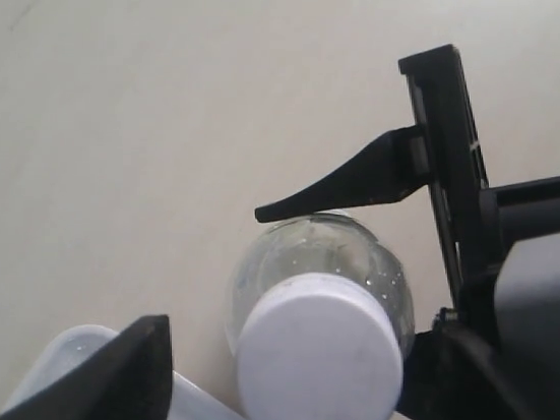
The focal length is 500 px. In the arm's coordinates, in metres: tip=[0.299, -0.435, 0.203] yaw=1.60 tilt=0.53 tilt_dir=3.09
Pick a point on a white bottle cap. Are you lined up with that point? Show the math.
White bottle cap: pixel (319, 362)
Where the gripper would land: (306, 355)
Gap right in the image ~ 0.002 m
Gap up in the image ~ -0.001 m
Image right, in the arm's axes = (cos(yaw), sin(yaw)) = (cos(1.60), sin(1.60)) = (-0.029, 1.000)
Image up, in the arm's axes = (-sin(yaw), cos(yaw)) = (-1.000, -0.029)
Move = gap right * image right + gap up * image up = 0.002 * (-0.029, 1.000) + (-0.001) * (-1.000, -0.029) = (0.001, 0.002) m
Target = tip + move = (0.299, -0.435) + (0.001, 0.002) = (0.300, -0.433) m
Distance to move = sqrt(0.001**2 + 0.002**2) = 0.002 m
Lined up (within 0.02 m)? 0.002 < 0.02, so yes
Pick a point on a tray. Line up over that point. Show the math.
Tray: pixel (73, 345)
Where the gripper would land: (306, 355)
Gap right in the image ~ -0.138 m
Gap up in the image ~ -0.015 m (as if seen from straight overhead; perspective puts the point's pixel above the landing spot)
Image right, in the arm's axes = (cos(yaw), sin(yaw)) = (cos(1.60), sin(1.60)) = (-0.029, 1.000)
Image up, in the arm's axes = (-sin(yaw), cos(yaw)) = (-1.000, -0.029)
Move = gap right * image right + gap up * image up = -0.138 * (-0.029, 1.000) + (-0.015) * (-1.000, -0.029) = (0.019, -0.138) m
Target = tip + move = (0.299, -0.435) + (0.019, -0.138) = (0.318, -0.573) m
Distance to move = sqrt(0.019**2 + (-0.138)**2) = 0.139 m
Lined up before moving (within 0.02 m)? 0.139 >= 0.02, so no
